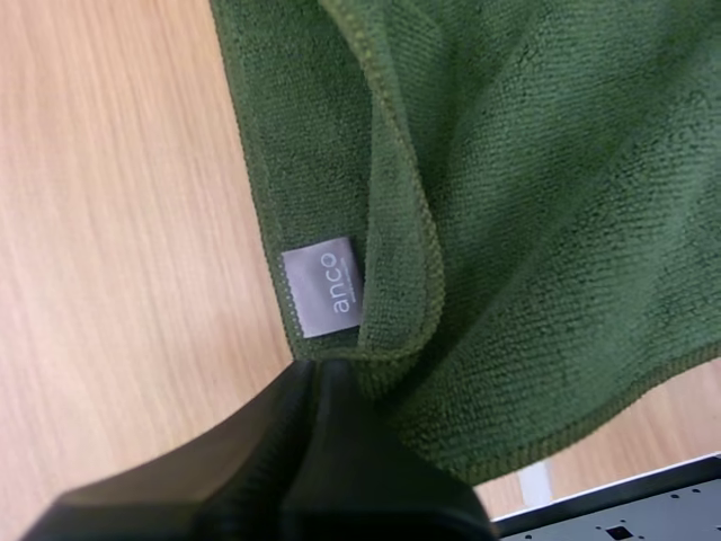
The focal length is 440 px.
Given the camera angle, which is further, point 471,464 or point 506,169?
point 506,169

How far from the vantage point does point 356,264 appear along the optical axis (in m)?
0.160

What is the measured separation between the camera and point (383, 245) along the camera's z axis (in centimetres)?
15.7

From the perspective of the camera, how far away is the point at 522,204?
172 millimetres

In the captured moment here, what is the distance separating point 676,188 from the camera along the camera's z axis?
15.8 centimetres

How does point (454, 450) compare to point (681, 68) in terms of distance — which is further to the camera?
point (681, 68)

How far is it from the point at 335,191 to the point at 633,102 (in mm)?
128

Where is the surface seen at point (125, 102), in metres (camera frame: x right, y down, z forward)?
(-0.089, -0.061, 0.159)

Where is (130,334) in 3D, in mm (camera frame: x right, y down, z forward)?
(-88, 24, 161)

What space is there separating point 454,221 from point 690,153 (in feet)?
0.288

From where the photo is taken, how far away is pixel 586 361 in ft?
0.490

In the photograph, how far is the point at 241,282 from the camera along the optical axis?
0.163 meters

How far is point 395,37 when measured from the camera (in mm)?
171

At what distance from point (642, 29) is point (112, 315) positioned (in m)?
0.241

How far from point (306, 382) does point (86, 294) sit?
10.5 cm

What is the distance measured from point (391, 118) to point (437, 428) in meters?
0.112

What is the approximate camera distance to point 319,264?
0.158 metres

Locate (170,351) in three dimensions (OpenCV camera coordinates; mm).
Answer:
(-73, 31, 162)

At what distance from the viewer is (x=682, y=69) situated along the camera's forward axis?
6.70 inches

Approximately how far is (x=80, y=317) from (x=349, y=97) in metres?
0.130
